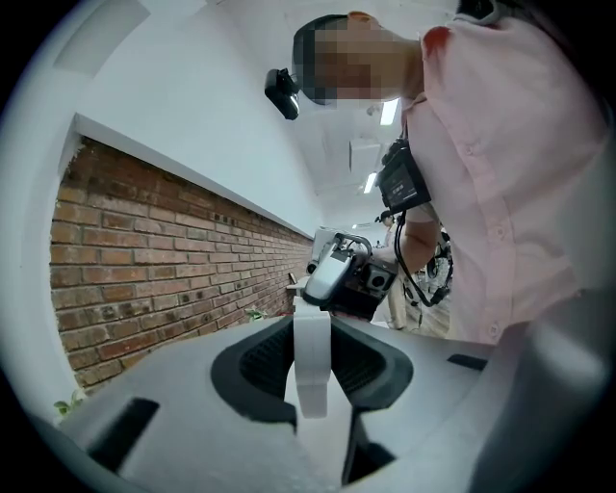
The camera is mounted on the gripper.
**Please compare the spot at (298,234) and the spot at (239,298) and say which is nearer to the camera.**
spot at (239,298)

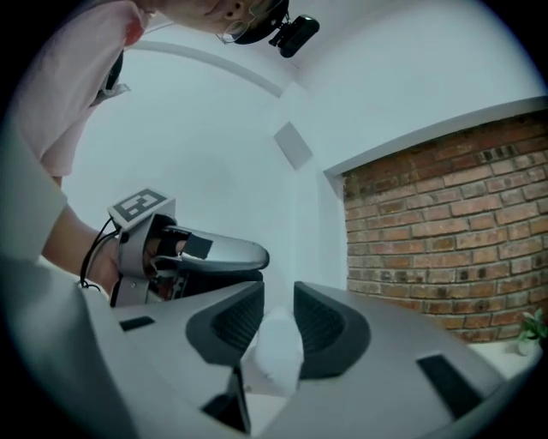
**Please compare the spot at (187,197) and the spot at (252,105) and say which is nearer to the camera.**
spot at (187,197)

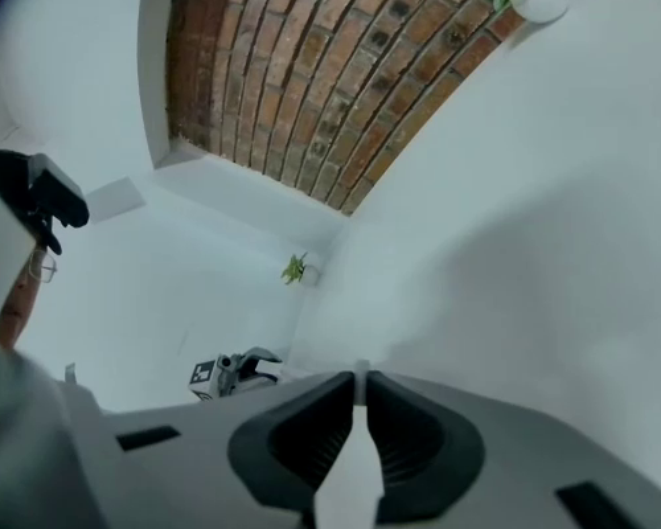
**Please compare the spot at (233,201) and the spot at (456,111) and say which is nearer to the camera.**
spot at (456,111)

